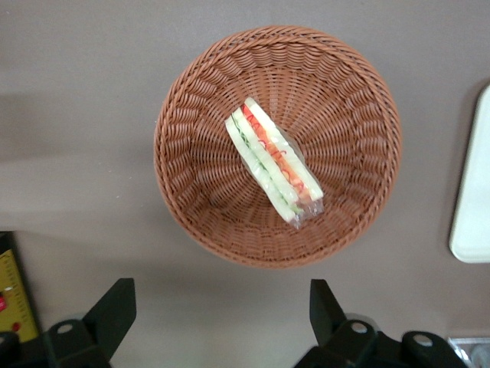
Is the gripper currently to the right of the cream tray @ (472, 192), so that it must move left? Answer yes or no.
No.
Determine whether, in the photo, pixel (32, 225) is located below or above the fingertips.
In the photo, pixel (32, 225) is above the fingertips.
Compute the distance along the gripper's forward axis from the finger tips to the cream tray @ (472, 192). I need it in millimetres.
Looks like 258 mm.
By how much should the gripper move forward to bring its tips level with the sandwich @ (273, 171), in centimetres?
The sandwich @ (273, 171): 15.3 cm.
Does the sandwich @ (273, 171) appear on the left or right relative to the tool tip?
The answer is right.
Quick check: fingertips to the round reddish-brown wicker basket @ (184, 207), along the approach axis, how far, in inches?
I'd say 8.6 in.
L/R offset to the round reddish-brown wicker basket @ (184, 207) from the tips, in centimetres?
Maybe 6.7 cm to the left.
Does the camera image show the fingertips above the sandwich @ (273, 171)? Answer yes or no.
No.
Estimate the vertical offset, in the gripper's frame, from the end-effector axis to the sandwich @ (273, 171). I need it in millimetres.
You'd move 45 mm up.
